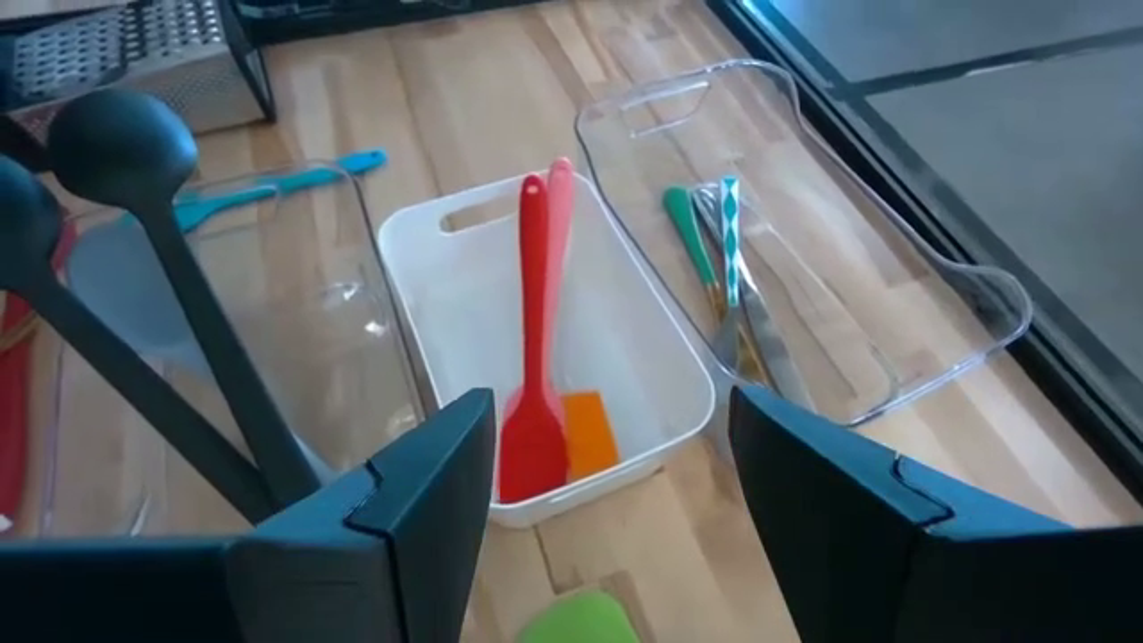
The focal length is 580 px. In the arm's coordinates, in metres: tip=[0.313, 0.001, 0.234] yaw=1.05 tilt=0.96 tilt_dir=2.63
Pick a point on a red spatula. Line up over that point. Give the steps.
Red spatula: at (533, 340)
Where the gripper would land: (593, 606)
Offset right in the picture ≈ -0.035 m
Offset up in the picture ≈ 0.140 m
Picture right, in the arm's axes = (cos(yaw), sin(yaw)) = (cos(1.05), sin(1.05)) = (0.498, 0.867)
Picture up, in the arm's axes = (-sin(yaw), cos(yaw)) = (-0.867, 0.498)
Move = offset right * picture right + offset up * picture up = -0.035 * (0.498, 0.867) + 0.140 * (-0.867, 0.498) = (-0.139, 0.039) m
New position = tip + move = (0.313, 0.001) + (-0.139, 0.039) = (0.174, 0.040) m
Distance to move = sqrt((-0.139)^2 + 0.039^2) = 0.144 m
Lined up before the move (within 0.02 m)? 0.144 >= 0.02, so no
